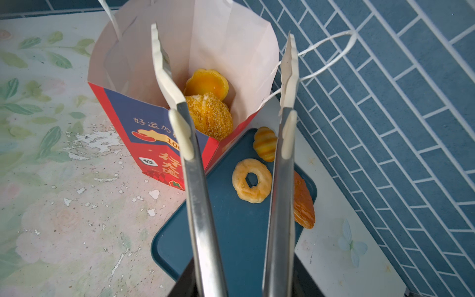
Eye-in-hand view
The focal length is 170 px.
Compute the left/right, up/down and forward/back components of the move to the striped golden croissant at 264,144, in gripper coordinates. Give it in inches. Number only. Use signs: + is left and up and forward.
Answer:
(-2.6, -3.4, 13.4)
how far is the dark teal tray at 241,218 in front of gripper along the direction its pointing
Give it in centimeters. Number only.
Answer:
23.2
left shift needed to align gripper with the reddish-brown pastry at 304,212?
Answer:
No
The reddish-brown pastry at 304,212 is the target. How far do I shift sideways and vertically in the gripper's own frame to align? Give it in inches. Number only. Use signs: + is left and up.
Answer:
(-6.3, -8.7)
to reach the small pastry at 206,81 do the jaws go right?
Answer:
No
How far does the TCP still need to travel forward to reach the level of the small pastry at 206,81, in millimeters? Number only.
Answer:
279
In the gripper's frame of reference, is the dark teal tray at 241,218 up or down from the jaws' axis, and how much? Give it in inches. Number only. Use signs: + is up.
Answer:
-8.5
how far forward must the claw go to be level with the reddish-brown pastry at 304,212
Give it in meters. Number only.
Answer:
0.252
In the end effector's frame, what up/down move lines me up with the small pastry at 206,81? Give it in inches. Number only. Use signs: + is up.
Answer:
2.5
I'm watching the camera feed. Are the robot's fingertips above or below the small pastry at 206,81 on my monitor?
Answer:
Below
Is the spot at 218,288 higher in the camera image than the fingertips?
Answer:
No
